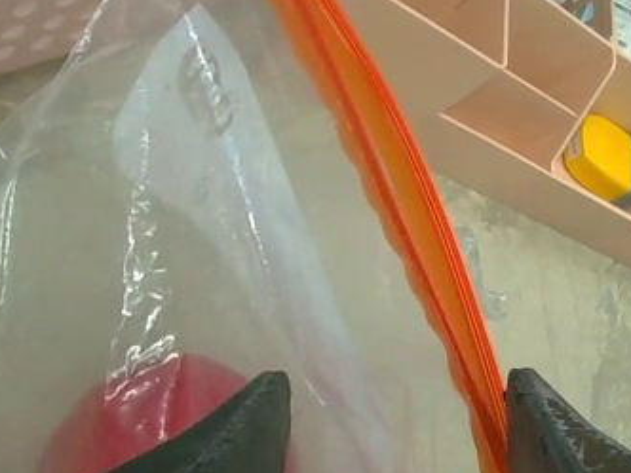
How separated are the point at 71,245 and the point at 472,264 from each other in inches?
8.16

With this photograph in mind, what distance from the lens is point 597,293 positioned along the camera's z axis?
0.451 meters

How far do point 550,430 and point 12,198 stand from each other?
0.790 ft

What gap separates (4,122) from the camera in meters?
0.299

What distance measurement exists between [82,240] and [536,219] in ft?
0.866

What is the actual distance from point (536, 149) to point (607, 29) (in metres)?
0.077

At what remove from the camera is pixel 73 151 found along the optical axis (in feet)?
1.013

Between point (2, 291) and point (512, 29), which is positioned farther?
point (512, 29)

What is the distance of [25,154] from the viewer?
0.981 ft

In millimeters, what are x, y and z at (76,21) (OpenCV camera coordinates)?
(-86, -78, 289)

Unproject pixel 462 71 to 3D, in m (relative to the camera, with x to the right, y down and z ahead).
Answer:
(0.067, -0.075, 0.333)

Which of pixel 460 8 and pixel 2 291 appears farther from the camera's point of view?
pixel 460 8

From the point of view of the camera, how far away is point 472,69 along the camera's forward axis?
12.99 inches

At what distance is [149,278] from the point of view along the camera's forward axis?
303 mm

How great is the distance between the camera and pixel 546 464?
9.5 cm

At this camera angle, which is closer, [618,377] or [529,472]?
[529,472]

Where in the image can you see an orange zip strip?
[371, 143]

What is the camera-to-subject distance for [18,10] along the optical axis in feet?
0.835
